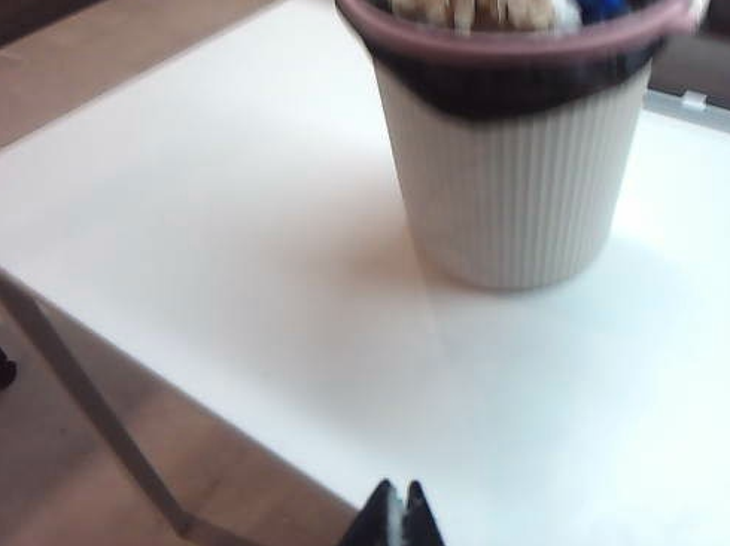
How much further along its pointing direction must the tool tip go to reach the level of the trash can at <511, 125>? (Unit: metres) Roughly 0.343 m.
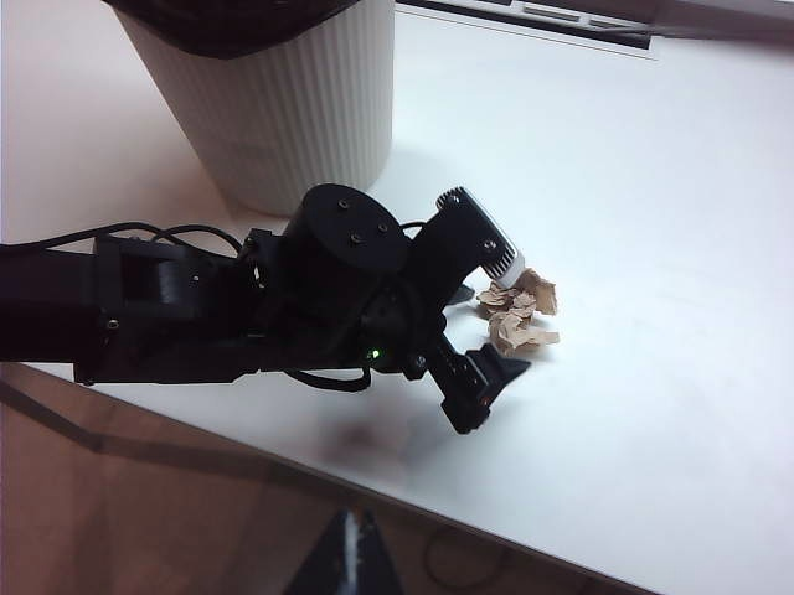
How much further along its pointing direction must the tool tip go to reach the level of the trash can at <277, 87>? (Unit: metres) Roughly 0.349 m.
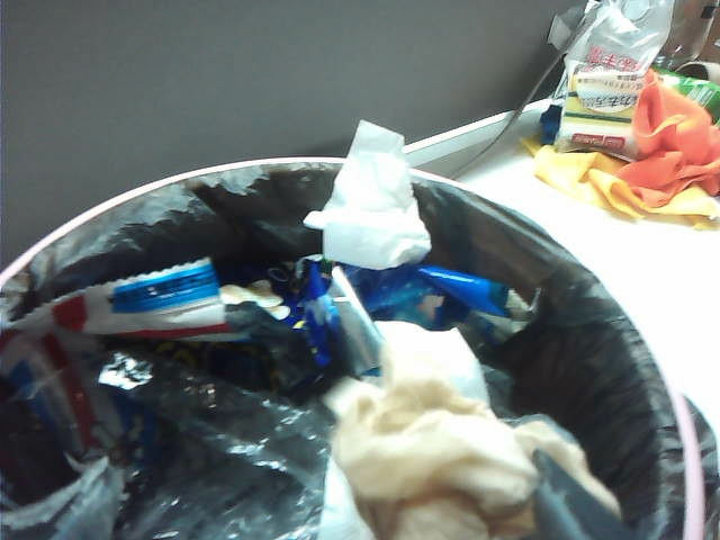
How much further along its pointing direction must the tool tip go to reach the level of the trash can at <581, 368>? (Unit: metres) Roughly 0.096 m.
